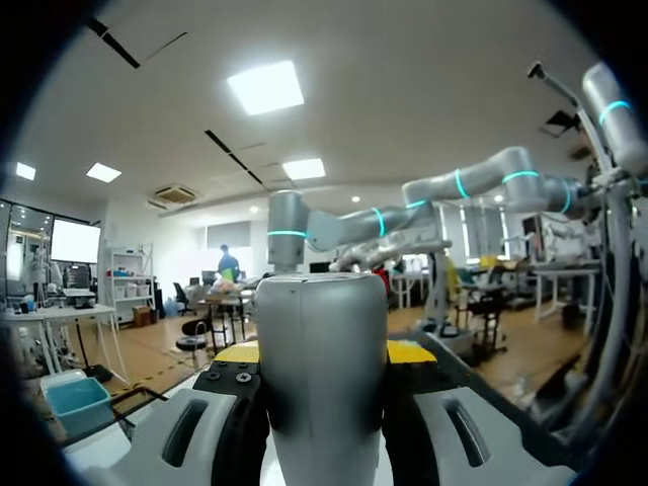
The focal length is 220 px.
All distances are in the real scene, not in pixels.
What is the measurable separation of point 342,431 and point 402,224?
0.70m

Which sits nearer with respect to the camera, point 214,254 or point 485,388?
point 485,388

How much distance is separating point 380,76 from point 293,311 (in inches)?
85.01

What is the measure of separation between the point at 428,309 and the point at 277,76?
2.70 meters

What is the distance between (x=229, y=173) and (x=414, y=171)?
318.9 centimetres

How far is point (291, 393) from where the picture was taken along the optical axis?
2.58 inches

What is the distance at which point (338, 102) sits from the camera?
1.83 m

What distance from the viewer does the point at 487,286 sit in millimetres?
1736

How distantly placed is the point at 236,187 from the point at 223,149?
1.40 m

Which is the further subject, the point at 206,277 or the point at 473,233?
the point at 206,277

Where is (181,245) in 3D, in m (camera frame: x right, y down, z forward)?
(-3.774, -0.126, 4.576)

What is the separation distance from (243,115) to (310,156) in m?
1.27

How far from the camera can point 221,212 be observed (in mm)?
4430

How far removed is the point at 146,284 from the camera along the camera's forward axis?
3.40 m

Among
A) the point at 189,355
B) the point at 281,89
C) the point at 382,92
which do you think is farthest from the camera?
the point at 189,355

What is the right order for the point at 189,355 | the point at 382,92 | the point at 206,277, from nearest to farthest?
the point at 382,92 < the point at 189,355 < the point at 206,277

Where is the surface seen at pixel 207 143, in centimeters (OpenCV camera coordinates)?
(-153.6, -135.2, 214.2)

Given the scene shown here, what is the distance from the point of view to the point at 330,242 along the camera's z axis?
0.57m

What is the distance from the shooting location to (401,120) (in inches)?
83.08

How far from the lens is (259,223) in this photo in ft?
16.01

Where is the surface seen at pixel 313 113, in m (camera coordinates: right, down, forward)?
(-0.169, -1.482, 1.987)

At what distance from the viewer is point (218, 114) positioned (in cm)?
170.8

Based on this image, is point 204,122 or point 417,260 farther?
point 417,260
